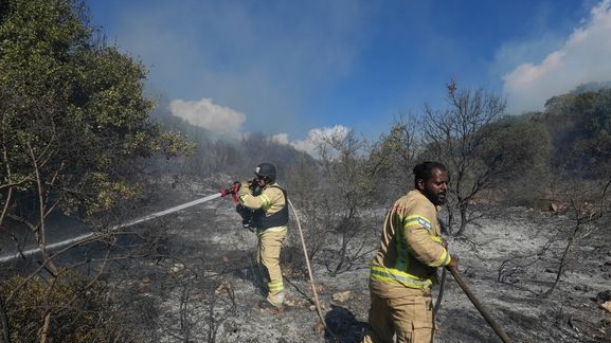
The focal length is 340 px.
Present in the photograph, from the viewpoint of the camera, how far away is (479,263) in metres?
7.51

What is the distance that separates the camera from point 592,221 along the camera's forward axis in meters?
5.63

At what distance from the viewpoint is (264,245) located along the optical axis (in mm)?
4801

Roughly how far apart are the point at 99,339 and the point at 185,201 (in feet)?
42.5

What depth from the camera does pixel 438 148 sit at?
10.7 metres

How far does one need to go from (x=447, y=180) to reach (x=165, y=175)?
19.4 meters

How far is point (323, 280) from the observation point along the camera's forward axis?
6030 millimetres

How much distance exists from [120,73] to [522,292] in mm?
10264

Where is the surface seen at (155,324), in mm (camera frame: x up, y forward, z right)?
(-1842, 4030, -1800)

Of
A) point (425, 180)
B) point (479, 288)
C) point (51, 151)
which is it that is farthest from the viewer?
point (479, 288)

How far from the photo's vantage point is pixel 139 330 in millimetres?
3791

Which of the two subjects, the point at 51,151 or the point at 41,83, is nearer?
the point at 51,151

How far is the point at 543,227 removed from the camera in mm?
10451

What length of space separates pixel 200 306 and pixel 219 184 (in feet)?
54.1

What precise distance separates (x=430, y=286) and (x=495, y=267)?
5625 mm

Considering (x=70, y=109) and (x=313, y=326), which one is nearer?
(x=313, y=326)

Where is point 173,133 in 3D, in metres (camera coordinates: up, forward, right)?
(1.08, 10.26, -3.91)

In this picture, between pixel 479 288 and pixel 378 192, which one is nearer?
pixel 479 288

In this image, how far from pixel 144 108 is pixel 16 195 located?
378 cm

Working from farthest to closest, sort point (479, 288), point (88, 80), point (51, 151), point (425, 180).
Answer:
point (88, 80), point (479, 288), point (51, 151), point (425, 180)

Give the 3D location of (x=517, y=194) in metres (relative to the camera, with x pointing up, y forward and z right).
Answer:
(-0.93, 13.30, 8.38)

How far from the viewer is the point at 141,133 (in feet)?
31.0

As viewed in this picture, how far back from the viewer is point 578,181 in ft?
37.8
